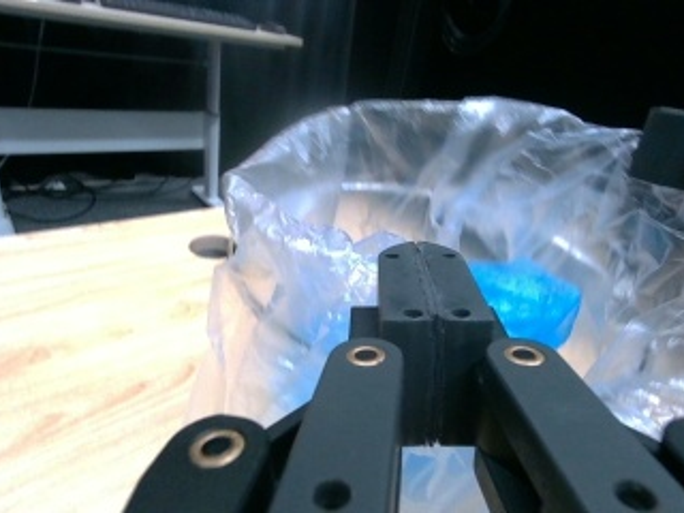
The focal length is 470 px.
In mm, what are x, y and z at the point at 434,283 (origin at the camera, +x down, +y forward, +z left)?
(6, 97, -20)

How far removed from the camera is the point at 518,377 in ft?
0.22

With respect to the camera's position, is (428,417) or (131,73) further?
(131,73)

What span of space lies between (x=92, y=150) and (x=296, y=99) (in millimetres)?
919

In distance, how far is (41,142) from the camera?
5.055 ft

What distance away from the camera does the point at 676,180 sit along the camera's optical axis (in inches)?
5.65

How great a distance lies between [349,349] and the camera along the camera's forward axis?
7.5 cm

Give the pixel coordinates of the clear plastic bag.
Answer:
(601, 214)

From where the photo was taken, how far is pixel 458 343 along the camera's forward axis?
0.266 ft

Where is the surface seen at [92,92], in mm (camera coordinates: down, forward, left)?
(-599, 1750, 909)

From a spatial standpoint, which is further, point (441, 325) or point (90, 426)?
point (90, 426)

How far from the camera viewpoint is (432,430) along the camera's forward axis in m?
0.08

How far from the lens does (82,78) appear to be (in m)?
1.71

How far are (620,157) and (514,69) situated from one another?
1.28 meters

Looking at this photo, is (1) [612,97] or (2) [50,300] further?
(1) [612,97]

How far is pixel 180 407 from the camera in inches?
11.87

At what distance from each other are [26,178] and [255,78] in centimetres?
98.5

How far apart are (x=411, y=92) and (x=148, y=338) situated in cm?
131.7
